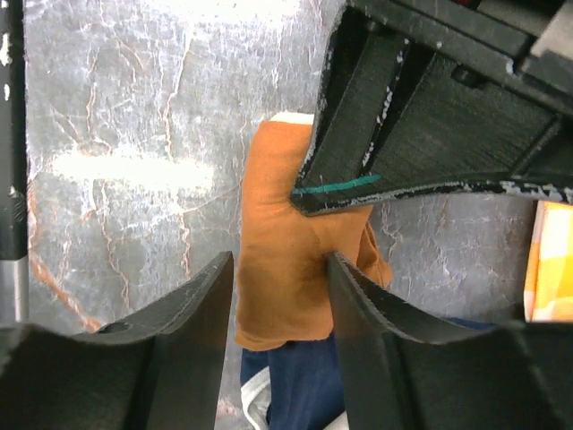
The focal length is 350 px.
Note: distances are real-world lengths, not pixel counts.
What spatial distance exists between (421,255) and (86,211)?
174 millimetres

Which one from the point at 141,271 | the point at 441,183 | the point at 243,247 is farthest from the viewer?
the point at 141,271

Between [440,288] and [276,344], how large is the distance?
0.326ft

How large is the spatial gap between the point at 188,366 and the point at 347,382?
5.3 cm

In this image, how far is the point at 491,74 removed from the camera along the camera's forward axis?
0.243ft

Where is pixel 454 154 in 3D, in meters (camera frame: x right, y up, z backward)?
(0.047, 0.017, -0.096)

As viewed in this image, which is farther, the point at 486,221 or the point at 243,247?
the point at 486,221

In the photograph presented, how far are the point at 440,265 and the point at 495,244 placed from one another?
0.032 meters

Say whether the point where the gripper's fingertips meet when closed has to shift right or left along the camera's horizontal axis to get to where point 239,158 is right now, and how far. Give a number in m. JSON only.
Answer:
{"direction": "left", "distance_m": 0.020}

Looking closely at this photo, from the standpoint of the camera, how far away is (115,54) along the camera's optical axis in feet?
0.515

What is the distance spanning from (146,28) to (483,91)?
14.1 cm

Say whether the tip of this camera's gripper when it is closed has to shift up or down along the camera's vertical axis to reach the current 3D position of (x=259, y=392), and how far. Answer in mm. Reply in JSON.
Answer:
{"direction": "down", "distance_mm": 65}

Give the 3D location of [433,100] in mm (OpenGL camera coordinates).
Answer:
(41, 32, -96)

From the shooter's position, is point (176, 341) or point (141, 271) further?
point (141, 271)

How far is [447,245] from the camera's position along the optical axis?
18.7cm

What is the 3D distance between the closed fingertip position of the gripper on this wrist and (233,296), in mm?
47

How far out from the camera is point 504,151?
8.7 centimetres

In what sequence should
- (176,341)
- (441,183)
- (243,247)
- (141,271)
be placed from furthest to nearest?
(141,271)
(243,247)
(441,183)
(176,341)

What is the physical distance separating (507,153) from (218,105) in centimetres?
12.2

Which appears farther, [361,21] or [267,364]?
[267,364]

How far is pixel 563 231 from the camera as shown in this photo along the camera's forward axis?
0.179 meters

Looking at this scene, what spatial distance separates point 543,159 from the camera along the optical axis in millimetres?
80

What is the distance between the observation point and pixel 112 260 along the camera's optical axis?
0.178 m

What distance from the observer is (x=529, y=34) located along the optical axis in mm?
68

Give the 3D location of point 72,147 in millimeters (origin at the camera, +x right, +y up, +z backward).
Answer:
(-101, 32, -165)

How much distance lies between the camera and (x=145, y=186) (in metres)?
0.171

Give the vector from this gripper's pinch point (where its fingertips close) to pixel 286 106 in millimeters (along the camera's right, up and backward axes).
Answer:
(3, 73, -18)
